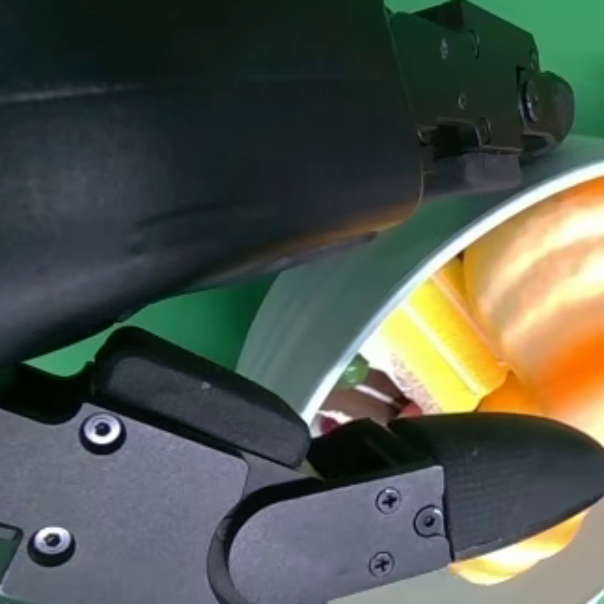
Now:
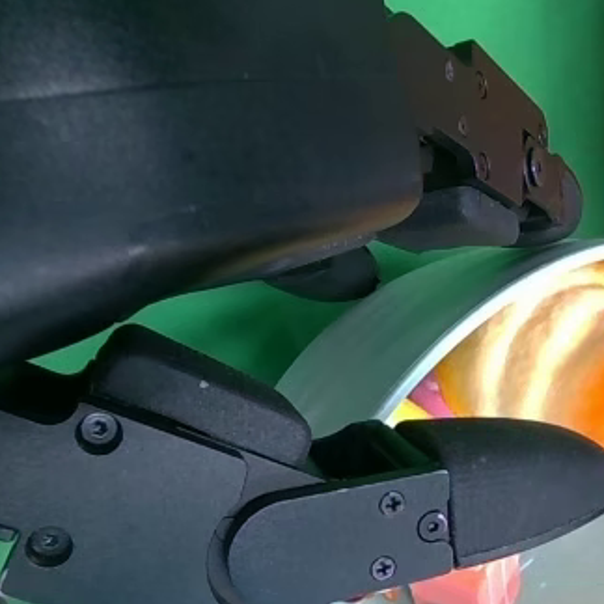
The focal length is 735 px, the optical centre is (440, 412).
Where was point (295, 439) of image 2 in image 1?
on the gripper
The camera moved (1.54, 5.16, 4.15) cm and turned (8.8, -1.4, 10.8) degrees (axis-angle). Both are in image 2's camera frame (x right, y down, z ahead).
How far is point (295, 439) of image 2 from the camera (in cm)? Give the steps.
Match in image 1: it moves with the camera, so can't triangulate
Estimated depth ≈ 9.5 cm
